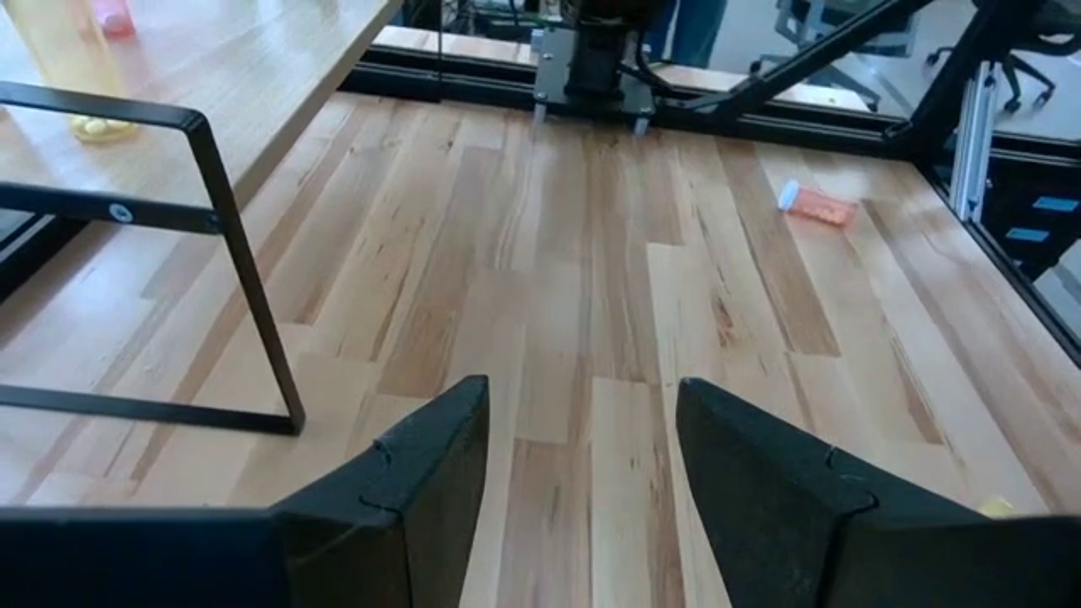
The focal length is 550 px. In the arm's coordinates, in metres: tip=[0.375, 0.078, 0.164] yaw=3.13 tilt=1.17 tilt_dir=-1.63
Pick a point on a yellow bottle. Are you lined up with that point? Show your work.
Yellow bottle: at (58, 27)
Spot straight below the gripper: below the image
Error right in the image ≈ -0.179 m
Error up in the image ≈ 0.134 m
Image right, in the arm's axes = (cos(yaw), sin(yaw)) = (cos(3.13), sin(3.13)) = (-1.000, 0.012)
Image up, in the arm's axes = (-sin(yaw), cos(yaw)) = (-0.012, -1.000)
Move = error right * image right + error up * image up = -0.179 * (-1.000, 0.012) + 0.134 * (-0.012, -1.000) = (0.177, -0.136) m
Target = tip + move = (0.375, 0.078) + (0.177, -0.136) = (0.552, -0.058) m
Length of the move = sqrt(0.177^2 + (-0.136)^2) = 0.223 m
Lined up (within 0.02 m)? 0.223 >= 0.02, so no
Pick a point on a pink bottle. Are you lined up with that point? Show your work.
Pink bottle: at (119, 31)
Spot straight below the gripper: below the image
Error right in the image ≈ -0.223 m
Error up in the image ≈ 0.226 m
Image right, in the arm's axes = (cos(yaw), sin(yaw)) = (cos(3.13), sin(3.13)) = (-1.000, 0.012)
Image up, in the arm's axes = (-sin(yaw), cos(yaw)) = (-0.012, -1.000)
Move = error right * image right + error up * image up = -0.223 * (-1.000, 0.012) + 0.226 * (-0.012, -1.000) = (0.220, -0.229) m
Target = tip + move = (0.375, 0.078) + (0.220, -0.229) = (0.595, -0.151) m
Length of the move = sqrt(0.220^2 + (-0.229)^2) = 0.318 m
Lined up (within 0.02 m)? 0.318 >= 0.02, so no
